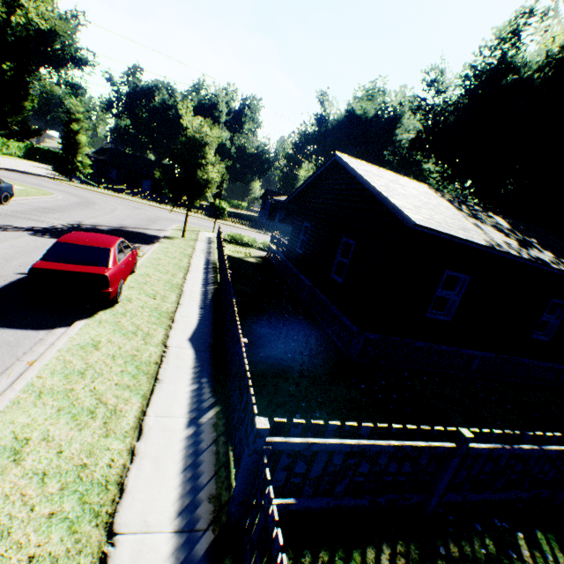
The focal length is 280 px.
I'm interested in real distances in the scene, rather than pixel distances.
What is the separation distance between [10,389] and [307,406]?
5302mm

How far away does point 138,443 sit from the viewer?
13.9 feet

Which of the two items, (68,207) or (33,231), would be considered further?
(68,207)

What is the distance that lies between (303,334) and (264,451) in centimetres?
675

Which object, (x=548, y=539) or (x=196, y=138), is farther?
(x=196, y=138)

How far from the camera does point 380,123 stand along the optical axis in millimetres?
64812

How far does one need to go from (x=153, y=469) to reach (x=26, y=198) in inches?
878

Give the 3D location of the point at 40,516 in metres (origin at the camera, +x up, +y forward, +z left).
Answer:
(-2.58, 3.10, 2.65)

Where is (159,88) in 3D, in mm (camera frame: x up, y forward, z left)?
(41564, 60594, 26226)

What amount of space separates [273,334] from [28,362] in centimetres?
603

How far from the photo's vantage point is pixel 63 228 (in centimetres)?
1436

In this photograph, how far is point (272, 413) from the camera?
5770mm

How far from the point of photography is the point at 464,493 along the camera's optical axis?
4.67 metres

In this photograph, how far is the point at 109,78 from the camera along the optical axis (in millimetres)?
62469

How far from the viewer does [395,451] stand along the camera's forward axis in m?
3.91

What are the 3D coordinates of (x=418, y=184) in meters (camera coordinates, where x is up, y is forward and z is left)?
(4.36, 12.62, -6.10)

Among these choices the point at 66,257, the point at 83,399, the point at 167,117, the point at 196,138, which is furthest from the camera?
the point at 167,117

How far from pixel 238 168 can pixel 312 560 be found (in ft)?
175

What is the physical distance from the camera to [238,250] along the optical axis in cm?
2153

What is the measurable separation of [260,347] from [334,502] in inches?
183

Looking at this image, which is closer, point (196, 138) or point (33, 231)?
point (33, 231)

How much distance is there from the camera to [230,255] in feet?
63.5

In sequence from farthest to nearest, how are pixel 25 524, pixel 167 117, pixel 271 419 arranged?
pixel 167 117 → pixel 271 419 → pixel 25 524
